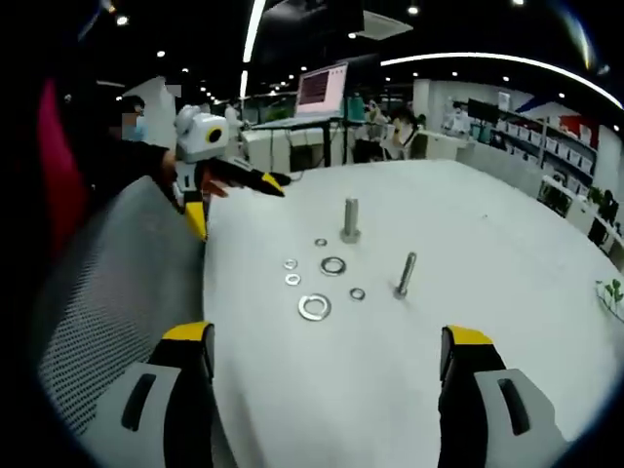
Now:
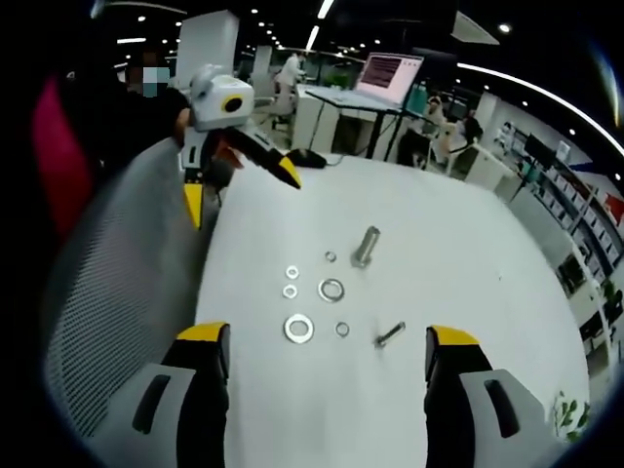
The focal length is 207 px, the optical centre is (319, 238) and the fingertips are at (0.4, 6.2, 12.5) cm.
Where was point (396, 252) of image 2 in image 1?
[380, 223]
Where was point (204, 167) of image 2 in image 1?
[199, 189]
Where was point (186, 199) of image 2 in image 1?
[190, 214]
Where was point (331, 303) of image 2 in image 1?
[337, 276]
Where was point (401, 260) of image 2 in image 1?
[387, 228]
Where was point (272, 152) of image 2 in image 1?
[253, 172]
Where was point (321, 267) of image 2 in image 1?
[315, 252]
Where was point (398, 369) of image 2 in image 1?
[426, 312]
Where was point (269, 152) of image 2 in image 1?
[251, 172]
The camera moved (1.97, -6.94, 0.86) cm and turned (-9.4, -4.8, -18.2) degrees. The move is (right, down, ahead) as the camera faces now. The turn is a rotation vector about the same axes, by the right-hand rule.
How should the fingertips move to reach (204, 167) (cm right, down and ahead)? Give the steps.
Match in image 1: (199, 189)
Lens distortion: too large to triangulate
Estimated depth: about 19.8 cm
Right of the camera: about -13.0 cm
Down from the camera: about -8.1 cm
Offset = (right, down, depth) - fingertips = (-13.0, -8.1, 19.8) - (0.4, 6.2, 12.5) = (-13.4, -14.3, 7.3) cm
Between the fingers? no
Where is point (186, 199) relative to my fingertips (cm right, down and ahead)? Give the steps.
Match in image 1: (190, 214)
Lens distortion: too large to triangulate
Estimated depth: about 18.4 cm
Right of the camera: about -14.0 cm
Down from the camera: about -4.2 cm
Offset = (right, down, depth) - fingertips = (-14.0, -4.2, 18.4) - (0.4, 6.2, 12.5) = (-14.4, -10.4, 5.9) cm
Between the fingers? no
